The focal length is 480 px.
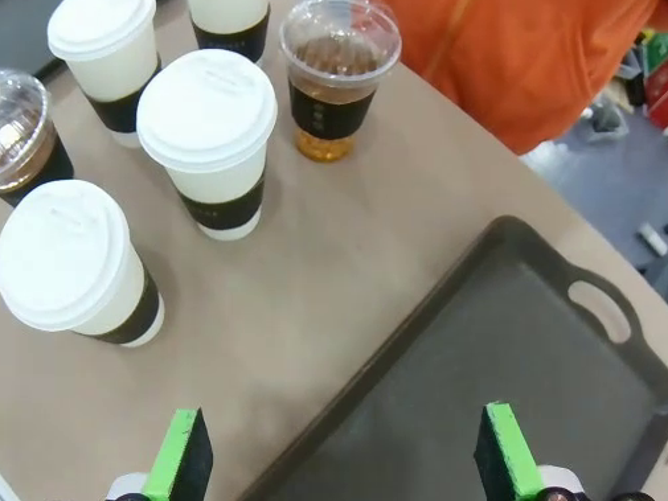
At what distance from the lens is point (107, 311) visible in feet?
0.879

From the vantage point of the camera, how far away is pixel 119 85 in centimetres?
30.2

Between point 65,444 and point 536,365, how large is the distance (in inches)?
17.09

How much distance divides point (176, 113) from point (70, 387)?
259 mm

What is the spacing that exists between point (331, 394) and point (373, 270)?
11.7 centimetres

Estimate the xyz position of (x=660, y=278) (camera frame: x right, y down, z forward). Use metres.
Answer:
(0.853, 0.059, 1.051)

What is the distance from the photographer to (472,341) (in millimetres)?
415

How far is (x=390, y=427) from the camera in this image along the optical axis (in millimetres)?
381

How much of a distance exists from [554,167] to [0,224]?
1729 mm

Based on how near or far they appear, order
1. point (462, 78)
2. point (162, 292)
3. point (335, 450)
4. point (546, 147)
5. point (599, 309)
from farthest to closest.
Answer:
point (546, 147) → point (462, 78) → point (599, 309) → point (162, 292) → point (335, 450)

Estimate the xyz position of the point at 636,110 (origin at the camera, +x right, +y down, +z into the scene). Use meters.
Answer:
(1.392, -0.678, 1.855)

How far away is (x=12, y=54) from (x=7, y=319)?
34.4cm

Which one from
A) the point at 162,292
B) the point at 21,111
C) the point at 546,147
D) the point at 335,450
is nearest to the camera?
the point at 21,111

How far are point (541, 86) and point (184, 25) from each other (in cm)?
43.2

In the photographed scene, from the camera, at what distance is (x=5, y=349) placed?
1.208 feet

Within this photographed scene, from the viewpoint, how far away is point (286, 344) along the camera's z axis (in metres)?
0.400

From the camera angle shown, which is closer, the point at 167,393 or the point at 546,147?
the point at 167,393

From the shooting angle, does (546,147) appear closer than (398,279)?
No

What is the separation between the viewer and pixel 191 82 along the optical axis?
284 mm

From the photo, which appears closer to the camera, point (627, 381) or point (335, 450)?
point (335, 450)

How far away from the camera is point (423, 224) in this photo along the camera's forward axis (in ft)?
1.486

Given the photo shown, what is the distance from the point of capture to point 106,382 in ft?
1.219

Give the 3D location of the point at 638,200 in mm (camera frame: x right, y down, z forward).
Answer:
(1224, -224, 1665)
